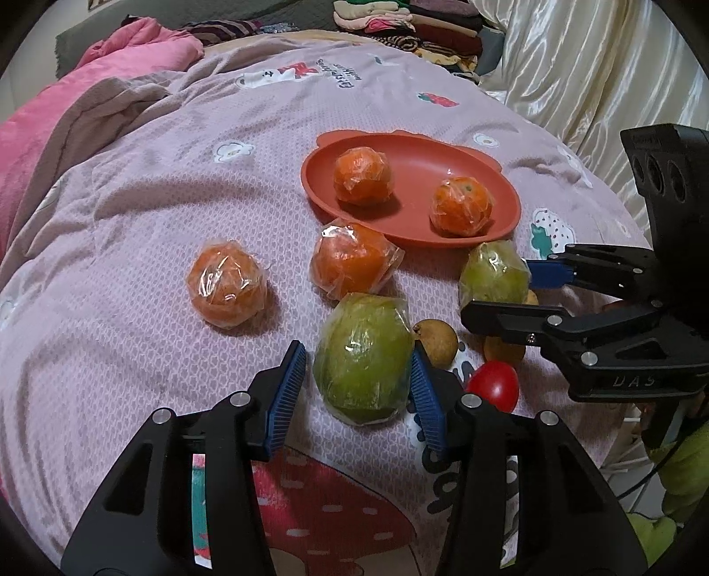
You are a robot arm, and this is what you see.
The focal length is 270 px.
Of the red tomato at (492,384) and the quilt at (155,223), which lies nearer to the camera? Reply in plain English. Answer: In the comparison between the red tomato at (492,384) and the quilt at (155,223), the closer to the camera is the red tomato.
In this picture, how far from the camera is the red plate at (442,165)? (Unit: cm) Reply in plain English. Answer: Along the camera's viewing axis, the red plate at (442,165) is 21.2 centimetres out.
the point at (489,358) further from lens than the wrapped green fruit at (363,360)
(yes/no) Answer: Yes
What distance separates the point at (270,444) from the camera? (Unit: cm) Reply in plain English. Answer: The estimated depth of the point at (270,444) from the camera is 6.4 centimetres.
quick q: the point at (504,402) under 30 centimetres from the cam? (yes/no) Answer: Yes
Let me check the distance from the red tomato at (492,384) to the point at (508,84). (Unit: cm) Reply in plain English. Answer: As the crow flies, the red tomato at (492,384) to the point at (508,84) is 162.0 centimetres.
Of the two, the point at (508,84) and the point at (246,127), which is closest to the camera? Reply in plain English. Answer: Of the point at (508,84) and the point at (246,127), the lower depth value goes to the point at (246,127).
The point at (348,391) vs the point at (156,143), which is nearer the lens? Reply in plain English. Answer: Of the two, the point at (348,391) and the point at (156,143), the one nearest the camera is the point at (348,391).
